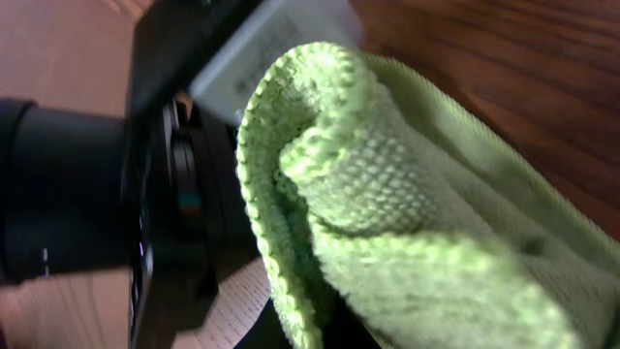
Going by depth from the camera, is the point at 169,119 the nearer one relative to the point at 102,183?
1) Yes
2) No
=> 2)
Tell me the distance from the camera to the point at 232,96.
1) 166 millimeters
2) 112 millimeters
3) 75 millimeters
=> 3)
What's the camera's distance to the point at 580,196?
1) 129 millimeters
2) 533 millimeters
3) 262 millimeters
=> 1)
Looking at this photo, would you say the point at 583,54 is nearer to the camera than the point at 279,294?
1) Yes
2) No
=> 2)
